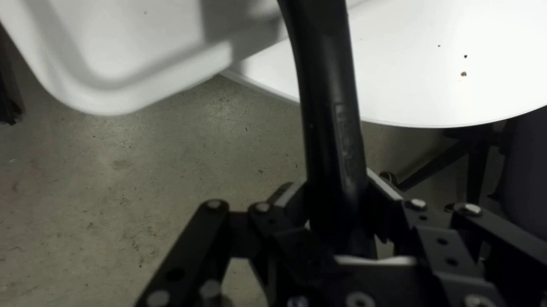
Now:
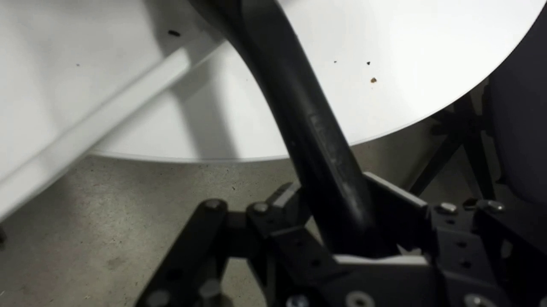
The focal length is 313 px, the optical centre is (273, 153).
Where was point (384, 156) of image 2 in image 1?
[392, 142]
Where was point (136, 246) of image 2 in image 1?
[143, 155]
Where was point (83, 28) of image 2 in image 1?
out of view
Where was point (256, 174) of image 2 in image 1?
[271, 122]
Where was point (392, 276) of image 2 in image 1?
on the gripper
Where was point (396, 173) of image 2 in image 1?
[398, 161]
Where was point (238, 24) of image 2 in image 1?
moved
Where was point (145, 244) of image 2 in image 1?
[152, 155]
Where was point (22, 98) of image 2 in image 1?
out of view
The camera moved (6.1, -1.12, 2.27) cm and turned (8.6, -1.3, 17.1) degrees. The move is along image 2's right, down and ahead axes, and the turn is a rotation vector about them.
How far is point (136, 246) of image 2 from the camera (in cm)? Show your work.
Same point in image 1: (143, 155)
Lens distortion: small
With the camera's turn undone = (143, 155) rotated by (-8.6, 1.3, -17.1) degrees = (162, 239)
Shift in x = 162 - 136 = 26 px
Pixels from centre = 162 - 273 = -111 px
Depth = (focal length · move right - pixels from centre · move ahead) / shift = (313 · 6.1 - (-111) · 2.27) / 26 = (1909.3 - (-251.97)) / 26 = 2161.27 / 26 = 83.1 cm
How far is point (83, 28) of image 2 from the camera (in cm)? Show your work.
Same point in image 1: out of view, so can't triangulate
Depth ≈ 17.7 cm
